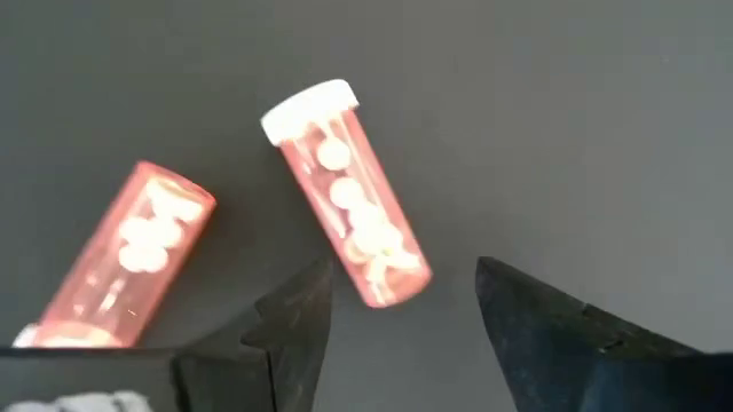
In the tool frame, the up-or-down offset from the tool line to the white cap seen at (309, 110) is 1.8 in up.
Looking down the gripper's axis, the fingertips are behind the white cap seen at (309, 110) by 0.5 in.
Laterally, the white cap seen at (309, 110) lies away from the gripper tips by 1.1 in left.
